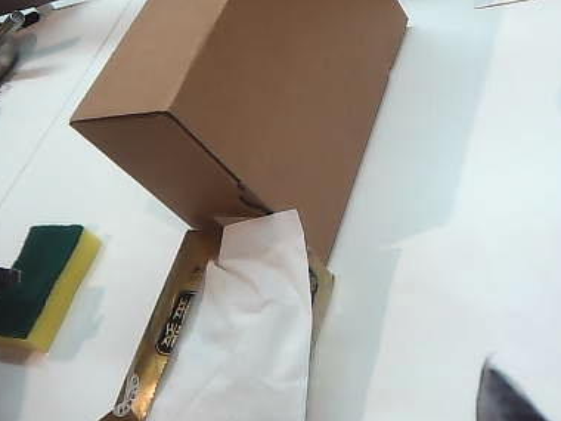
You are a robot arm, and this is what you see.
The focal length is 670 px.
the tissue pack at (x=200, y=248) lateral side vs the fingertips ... Left
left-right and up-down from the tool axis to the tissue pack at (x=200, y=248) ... Left: 0.05 metres, down: 0.23 metres
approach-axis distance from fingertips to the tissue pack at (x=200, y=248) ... 0.27 metres
